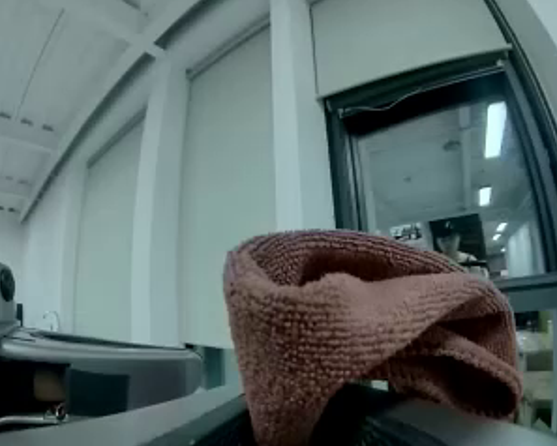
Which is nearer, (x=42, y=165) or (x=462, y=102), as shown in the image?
(x=462, y=102)

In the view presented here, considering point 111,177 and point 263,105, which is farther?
point 111,177

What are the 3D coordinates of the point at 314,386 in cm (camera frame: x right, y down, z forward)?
(0.9, 4.4, 6.8)

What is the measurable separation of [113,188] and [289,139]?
1912 mm

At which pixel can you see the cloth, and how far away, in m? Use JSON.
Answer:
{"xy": [359, 319], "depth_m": 0.069}

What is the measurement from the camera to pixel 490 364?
0.240 ft

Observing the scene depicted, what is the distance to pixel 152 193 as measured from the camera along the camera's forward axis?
1.444 m

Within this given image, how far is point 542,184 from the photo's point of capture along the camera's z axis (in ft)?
2.154

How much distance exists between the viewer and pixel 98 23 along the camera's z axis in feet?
4.804

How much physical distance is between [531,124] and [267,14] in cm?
142.0

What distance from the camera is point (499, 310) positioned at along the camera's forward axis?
0.259 ft

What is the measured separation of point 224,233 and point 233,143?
17.42 inches

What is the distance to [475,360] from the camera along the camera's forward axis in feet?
0.243

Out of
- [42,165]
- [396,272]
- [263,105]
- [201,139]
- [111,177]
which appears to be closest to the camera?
[396,272]

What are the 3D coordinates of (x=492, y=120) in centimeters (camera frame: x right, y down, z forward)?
(87.6, -44.3, 97.3)

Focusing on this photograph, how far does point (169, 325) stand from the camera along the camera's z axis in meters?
1.334

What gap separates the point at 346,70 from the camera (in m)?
1.041

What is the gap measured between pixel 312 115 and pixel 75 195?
2.752 meters
